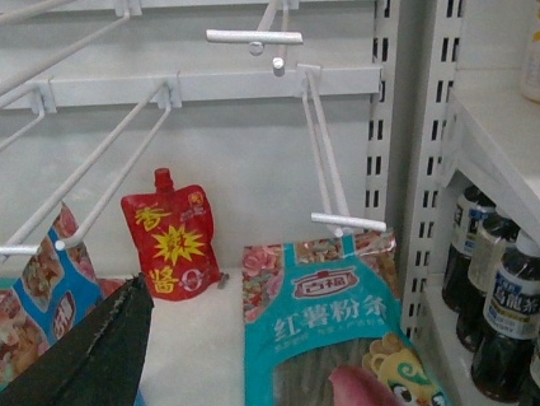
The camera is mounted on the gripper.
Relative to the teal noodle packet, the red pouch is on the left in the image.
Along the image's vertical axis, the teal noodle packet is displaced from the red pouch in this direction: down.
